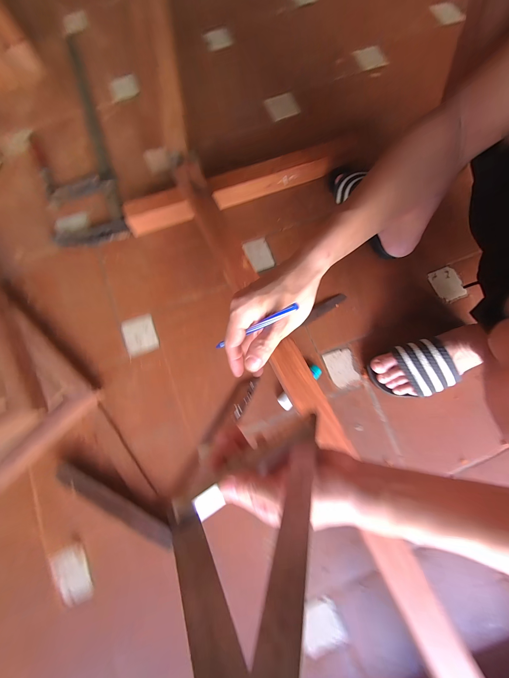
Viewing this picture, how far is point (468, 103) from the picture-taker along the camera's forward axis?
24.0 centimetres

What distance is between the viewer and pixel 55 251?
53.1 cm

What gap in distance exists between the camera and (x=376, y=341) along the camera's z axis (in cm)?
51.3

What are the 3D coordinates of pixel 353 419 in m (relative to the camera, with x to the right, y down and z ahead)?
(0.198, 0.161, 0.477)

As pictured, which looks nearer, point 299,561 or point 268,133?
point 299,561

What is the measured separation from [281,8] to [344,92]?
0.334m

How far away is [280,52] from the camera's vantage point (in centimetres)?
79.4

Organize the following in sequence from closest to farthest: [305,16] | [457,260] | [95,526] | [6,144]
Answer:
1. [95,526]
2. [457,260]
3. [6,144]
4. [305,16]

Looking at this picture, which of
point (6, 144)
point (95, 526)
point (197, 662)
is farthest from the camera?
point (6, 144)

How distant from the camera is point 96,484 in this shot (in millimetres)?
430

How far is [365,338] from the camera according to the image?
1.680ft

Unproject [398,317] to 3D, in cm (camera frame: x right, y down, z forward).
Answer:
(32.0, -4.7, 53.2)

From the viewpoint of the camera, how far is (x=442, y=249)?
0.541 m

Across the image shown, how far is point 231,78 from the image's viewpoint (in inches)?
31.24

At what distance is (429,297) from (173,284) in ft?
1.894

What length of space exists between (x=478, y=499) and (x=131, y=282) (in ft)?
2.103

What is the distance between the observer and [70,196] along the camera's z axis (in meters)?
0.573

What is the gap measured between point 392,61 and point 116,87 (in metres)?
0.793

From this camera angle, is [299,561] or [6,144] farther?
[6,144]

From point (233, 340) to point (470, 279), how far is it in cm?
60.0

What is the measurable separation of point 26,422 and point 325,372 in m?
0.565

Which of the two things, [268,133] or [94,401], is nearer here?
[94,401]

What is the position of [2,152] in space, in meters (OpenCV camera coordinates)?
(-0.628, -0.465, 0.597)
